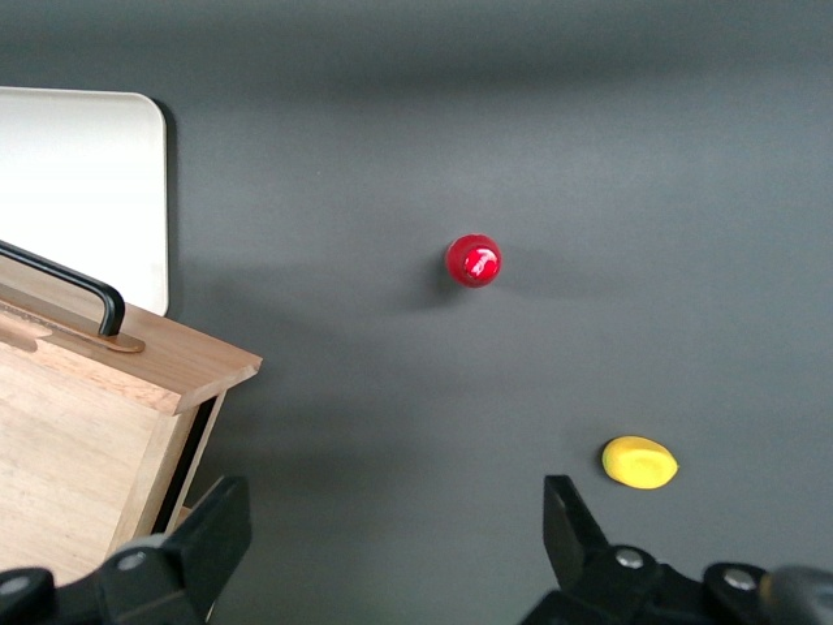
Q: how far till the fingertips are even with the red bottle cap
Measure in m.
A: 0.274
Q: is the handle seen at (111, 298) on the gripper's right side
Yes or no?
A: No
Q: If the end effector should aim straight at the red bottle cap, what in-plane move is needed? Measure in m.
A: right by 0.050; up by 0.065
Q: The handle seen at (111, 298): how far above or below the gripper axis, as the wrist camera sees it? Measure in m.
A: up by 0.040
